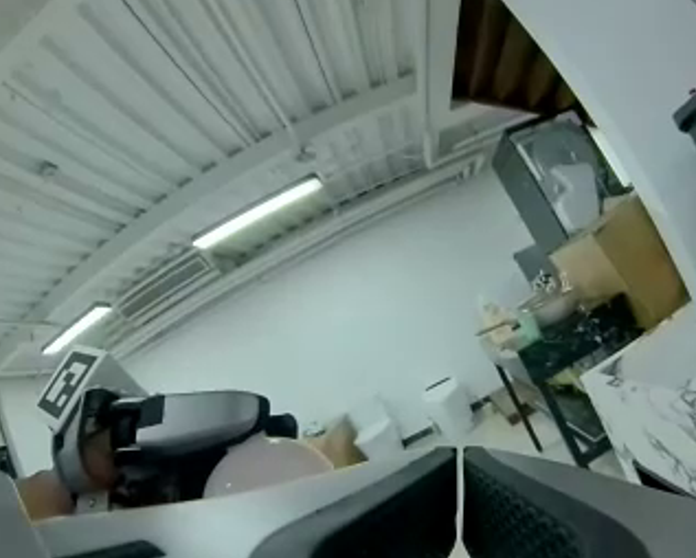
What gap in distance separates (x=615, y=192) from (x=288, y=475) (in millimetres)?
2314

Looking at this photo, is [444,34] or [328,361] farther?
[328,361]

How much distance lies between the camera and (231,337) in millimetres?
4131

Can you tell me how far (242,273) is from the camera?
3878mm

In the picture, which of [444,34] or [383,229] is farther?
[383,229]

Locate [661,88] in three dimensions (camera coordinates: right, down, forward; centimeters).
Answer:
(120.4, -82.5, 83.6)

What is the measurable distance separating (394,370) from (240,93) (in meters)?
2.943

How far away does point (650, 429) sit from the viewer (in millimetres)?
379

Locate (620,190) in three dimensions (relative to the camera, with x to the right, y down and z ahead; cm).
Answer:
(168.7, -60.4, 159.4)

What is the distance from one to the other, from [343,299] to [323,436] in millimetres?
1476

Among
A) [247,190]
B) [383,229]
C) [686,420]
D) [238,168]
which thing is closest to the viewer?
[686,420]

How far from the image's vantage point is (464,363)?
344.6 centimetres

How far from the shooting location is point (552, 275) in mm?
1533

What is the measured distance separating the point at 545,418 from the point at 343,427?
7.021ft

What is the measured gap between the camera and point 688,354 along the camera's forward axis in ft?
1.721

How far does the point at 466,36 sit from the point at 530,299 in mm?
2001

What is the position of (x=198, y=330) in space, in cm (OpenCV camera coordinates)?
(-186.9, 61.9, 424.6)

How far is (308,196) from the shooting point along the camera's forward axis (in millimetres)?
3660

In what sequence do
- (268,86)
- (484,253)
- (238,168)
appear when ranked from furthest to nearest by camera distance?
(484,253) > (238,168) > (268,86)

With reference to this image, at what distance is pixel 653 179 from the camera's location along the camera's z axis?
2.670 feet

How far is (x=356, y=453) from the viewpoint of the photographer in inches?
127.75

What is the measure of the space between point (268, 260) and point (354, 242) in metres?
0.981

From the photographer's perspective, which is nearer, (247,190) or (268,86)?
(268,86)
